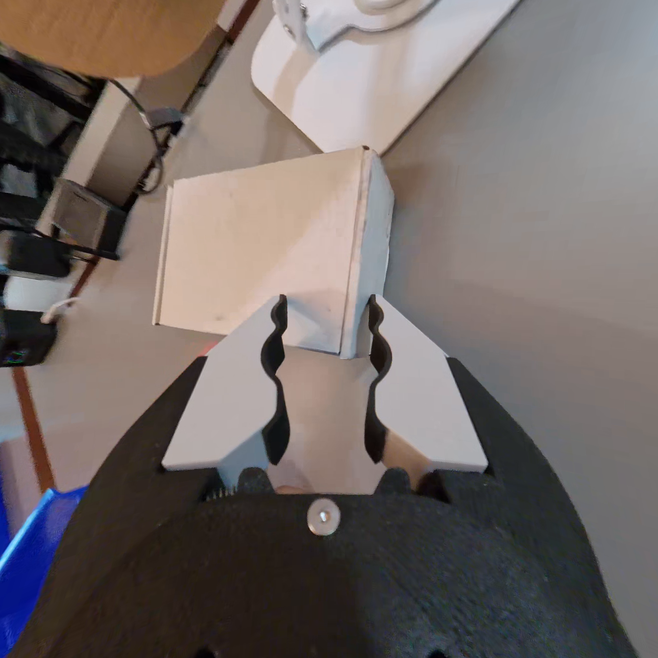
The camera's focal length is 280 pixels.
| the shut white mailer box at (263, 245) z-depth | 16.0cm |
| the shut white mailer box at (263, 245) / the spot at pixel (196, 56) distance | 27.3cm |
| larger camera distance the spot at pixel (550, 395) or the spot at pixel (136, 549) | the spot at pixel (550, 395) |
| range to the spot at pixel (0, 125) | 118.1cm |
| the spot at pixel (284, 314) or the spot at pixel (196, 56) in front | the spot at pixel (284, 314) |
| estimated 3D distance, the spot at pixel (284, 314) to the spot at pixel (550, 395) | 14.2cm |
| the spot at pixel (314, 82) observed depth | 21.0cm |
| depth reading for the spot at pixel (127, 589) | 4.2cm |
